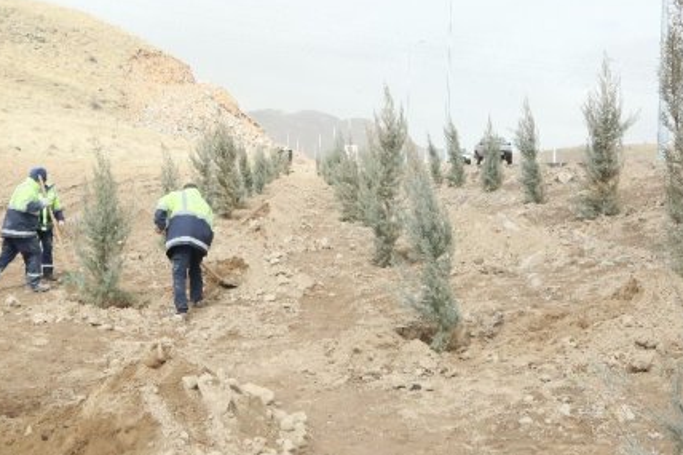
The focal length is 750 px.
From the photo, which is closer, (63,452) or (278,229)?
(63,452)

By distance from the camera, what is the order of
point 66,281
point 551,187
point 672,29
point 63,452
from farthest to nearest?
point 551,187
point 66,281
point 63,452
point 672,29

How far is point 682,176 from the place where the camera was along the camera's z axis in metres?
3.75

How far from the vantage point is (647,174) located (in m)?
19.1

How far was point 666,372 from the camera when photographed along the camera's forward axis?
5220mm

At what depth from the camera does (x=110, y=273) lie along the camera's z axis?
996 cm

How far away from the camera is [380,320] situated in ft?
30.7

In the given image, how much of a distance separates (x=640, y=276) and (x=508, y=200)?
11022 mm

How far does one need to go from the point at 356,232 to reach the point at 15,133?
75.9ft

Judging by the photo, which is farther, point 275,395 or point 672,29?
point 275,395

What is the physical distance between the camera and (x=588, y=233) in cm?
1365

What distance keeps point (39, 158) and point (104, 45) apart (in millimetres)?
27779

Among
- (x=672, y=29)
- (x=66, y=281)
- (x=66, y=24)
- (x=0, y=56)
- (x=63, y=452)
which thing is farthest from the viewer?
(x=66, y=24)

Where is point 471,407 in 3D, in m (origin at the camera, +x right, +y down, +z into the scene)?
(1.07, 1.47, 6.27)

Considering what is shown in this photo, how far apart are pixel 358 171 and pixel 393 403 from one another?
1044cm

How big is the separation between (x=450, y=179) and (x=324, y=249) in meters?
11.7

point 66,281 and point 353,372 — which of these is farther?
point 66,281

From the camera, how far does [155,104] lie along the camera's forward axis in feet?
163

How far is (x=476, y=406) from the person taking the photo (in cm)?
629

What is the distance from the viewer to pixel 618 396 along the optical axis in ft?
19.6

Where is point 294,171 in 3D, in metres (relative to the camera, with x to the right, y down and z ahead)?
(-2.38, -2.85, 37.84)

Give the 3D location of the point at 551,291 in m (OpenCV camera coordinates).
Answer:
(2.79, 0.84, 10.07)

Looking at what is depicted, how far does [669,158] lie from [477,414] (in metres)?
3.06
